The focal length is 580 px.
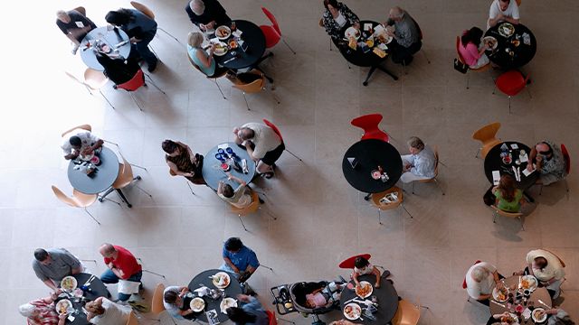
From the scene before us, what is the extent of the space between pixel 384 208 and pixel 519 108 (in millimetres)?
2917

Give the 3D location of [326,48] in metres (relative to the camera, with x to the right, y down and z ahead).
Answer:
(0.63, -1.98, 10.03)

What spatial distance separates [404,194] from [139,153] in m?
4.37

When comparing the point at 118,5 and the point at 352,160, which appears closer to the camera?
the point at 352,160

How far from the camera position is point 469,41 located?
887cm

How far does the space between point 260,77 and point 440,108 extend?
298cm

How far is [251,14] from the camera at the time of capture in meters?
10.4

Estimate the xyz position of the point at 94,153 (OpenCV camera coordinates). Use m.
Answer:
(-2.95, -0.13, 8.75)

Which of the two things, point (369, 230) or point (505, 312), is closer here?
point (505, 312)

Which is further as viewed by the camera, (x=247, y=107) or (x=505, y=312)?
(x=247, y=107)

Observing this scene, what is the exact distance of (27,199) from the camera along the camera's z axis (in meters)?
9.42

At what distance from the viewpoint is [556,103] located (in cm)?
926

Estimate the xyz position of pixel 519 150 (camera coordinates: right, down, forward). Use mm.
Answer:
(3294, -175, 8281)

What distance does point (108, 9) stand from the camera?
34.8ft

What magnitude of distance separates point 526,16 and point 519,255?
163 inches

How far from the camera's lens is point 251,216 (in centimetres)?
912

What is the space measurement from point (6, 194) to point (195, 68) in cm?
373

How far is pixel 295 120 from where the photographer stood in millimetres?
9602

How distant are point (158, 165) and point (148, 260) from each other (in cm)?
157

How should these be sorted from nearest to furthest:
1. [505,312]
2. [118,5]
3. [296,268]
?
1. [505,312]
2. [296,268]
3. [118,5]

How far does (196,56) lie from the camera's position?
353 inches

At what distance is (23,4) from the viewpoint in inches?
421

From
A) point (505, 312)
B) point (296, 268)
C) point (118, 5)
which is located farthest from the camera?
point (118, 5)
